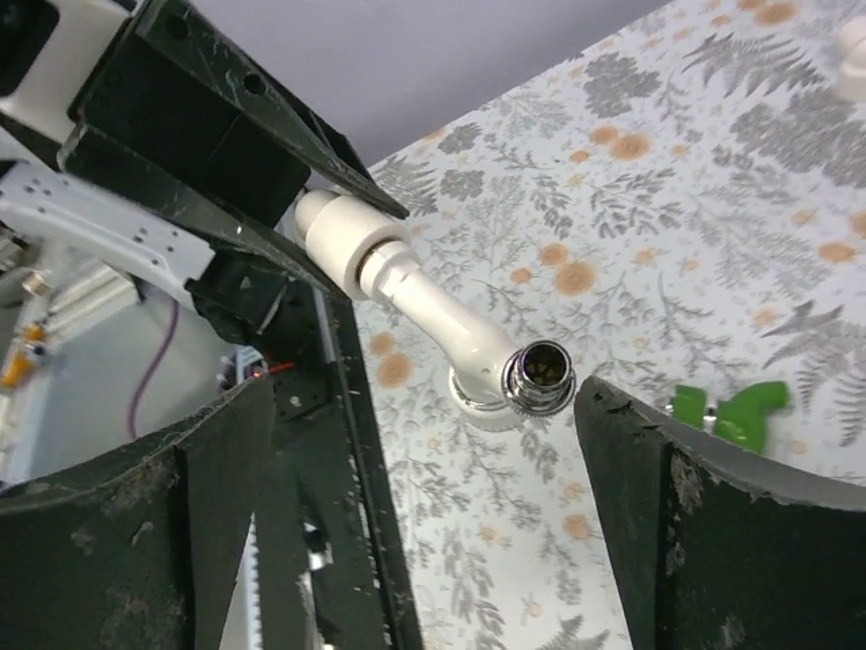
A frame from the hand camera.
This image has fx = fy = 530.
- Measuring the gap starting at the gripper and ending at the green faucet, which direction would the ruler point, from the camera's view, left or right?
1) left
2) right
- 2)
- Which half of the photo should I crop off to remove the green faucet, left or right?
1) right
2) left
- 1)
